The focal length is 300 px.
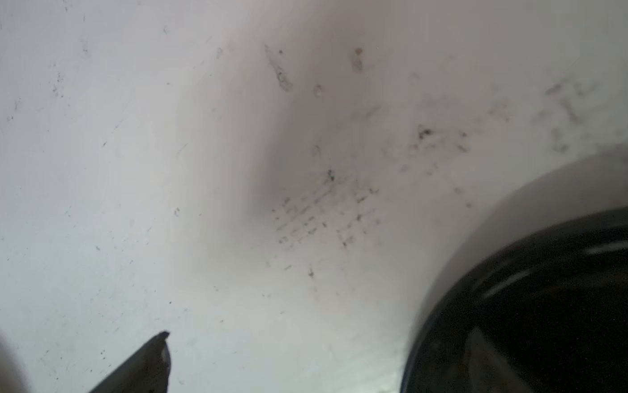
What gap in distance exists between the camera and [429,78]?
96mm

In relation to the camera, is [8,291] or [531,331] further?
[8,291]

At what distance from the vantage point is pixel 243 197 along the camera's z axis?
13.5 cm

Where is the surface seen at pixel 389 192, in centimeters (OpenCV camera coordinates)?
(2.7, -0.2, 10.7)

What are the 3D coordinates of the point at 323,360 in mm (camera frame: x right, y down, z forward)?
(4, 62, 127)

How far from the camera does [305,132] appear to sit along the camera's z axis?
0.386 feet

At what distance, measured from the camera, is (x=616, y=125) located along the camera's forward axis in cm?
7.8

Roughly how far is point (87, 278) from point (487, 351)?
0.217m

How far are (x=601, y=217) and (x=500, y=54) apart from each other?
0.051 meters

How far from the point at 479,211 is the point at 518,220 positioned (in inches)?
0.43

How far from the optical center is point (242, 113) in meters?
0.129

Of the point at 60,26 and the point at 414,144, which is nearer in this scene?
the point at 414,144

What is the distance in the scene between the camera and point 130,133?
0.161 metres

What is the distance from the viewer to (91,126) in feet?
0.572

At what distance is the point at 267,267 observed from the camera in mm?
133

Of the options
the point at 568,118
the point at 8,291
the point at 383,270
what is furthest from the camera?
the point at 8,291

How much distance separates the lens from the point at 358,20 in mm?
103

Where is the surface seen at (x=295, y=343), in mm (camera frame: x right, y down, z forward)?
(-8, 58, 132)

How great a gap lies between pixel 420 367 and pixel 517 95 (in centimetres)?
8.8

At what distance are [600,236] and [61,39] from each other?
266 mm

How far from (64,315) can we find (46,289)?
2.3cm

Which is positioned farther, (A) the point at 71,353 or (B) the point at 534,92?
(A) the point at 71,353

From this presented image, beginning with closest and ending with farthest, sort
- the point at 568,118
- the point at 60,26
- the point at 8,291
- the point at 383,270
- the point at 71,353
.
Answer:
the point at 568,118 < the point at 383,270 < the point at 60,26 < the point at 71,353 < the point at 8,291
